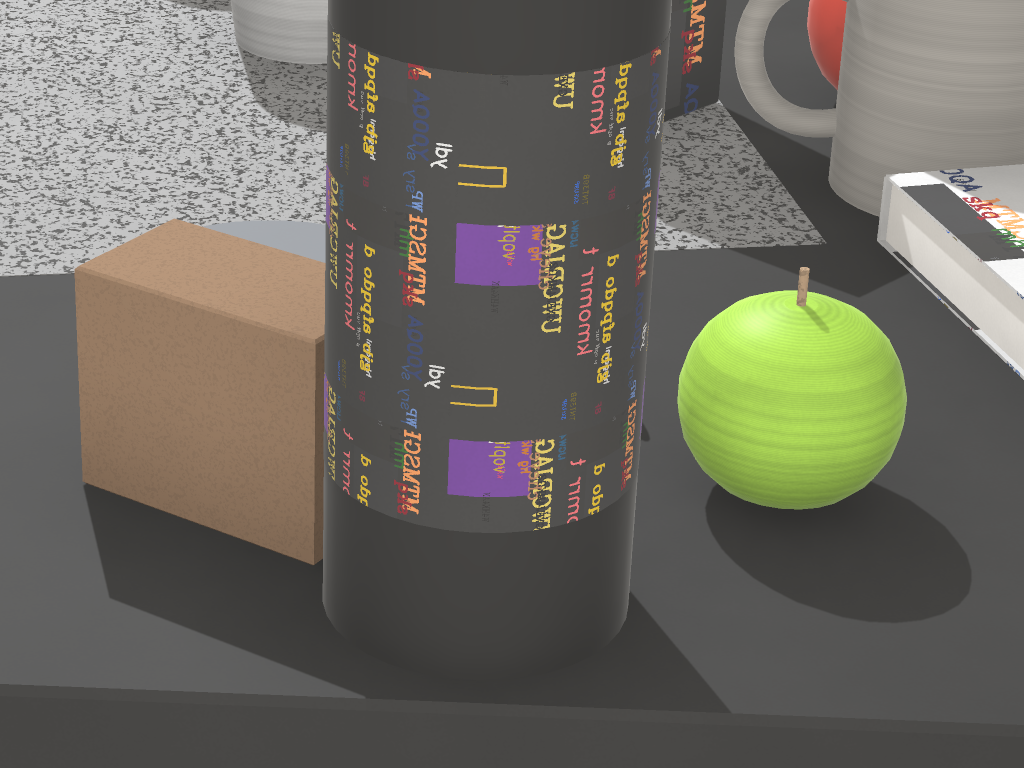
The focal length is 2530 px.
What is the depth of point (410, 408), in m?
0.57
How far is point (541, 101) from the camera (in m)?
0.53
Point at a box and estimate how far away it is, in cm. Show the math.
Pixel: (207, 383)
Opposite edges: (198, 523), (200, 226)
Span in the image = √((200 − 198)² + (523 − 226)²) = 297 px
Physical span ≈ 7.8 cm
Depth = focal length × physical span / span in the image = 2530 × 7.8 / 297 = 66.4 cm
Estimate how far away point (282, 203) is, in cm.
84.9
